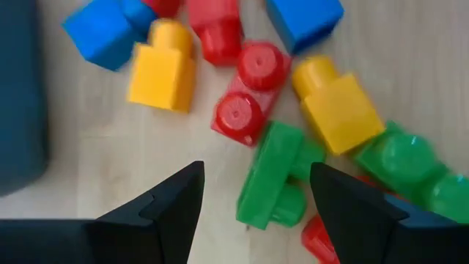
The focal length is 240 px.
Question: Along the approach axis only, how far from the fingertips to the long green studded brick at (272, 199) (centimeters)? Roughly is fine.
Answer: 2

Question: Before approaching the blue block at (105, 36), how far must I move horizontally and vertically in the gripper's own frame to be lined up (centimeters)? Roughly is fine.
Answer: left by 9; up by 6

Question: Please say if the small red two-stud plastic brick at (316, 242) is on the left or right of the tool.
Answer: right

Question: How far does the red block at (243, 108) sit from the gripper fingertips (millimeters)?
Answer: 41

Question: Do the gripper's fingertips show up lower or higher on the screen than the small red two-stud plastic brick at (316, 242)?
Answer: higher

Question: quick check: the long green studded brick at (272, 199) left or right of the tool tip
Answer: right

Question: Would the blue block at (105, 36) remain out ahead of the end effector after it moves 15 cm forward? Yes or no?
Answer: no

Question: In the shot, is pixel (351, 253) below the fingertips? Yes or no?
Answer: yes

